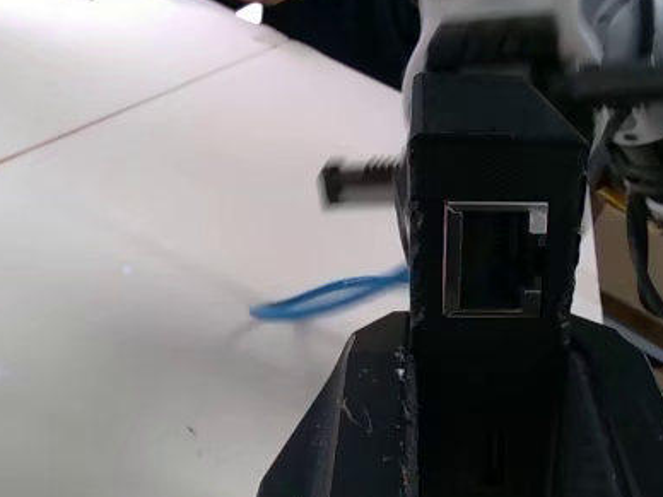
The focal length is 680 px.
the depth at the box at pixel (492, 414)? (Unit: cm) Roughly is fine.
8 centimetres
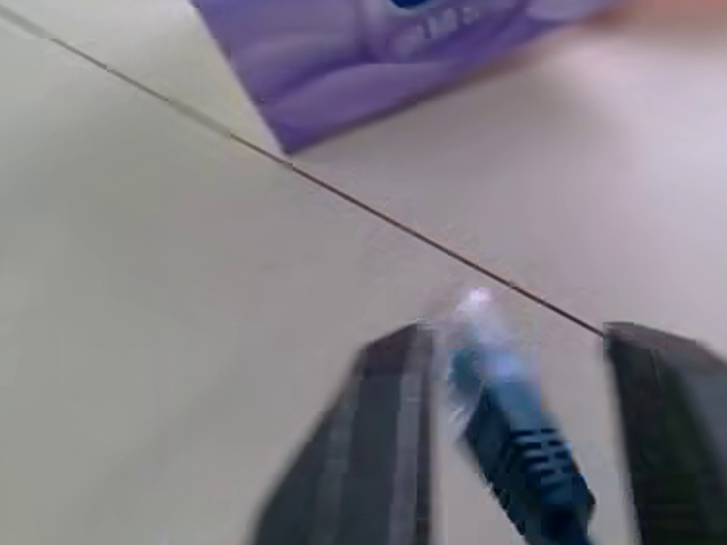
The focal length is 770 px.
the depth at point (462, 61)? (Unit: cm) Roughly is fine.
25 centimetres
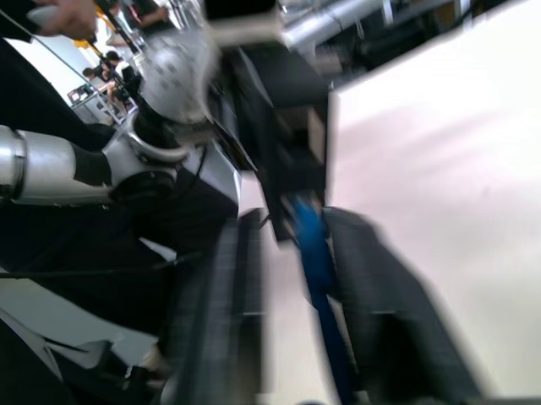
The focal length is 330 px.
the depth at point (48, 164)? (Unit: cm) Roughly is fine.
29 centimetres
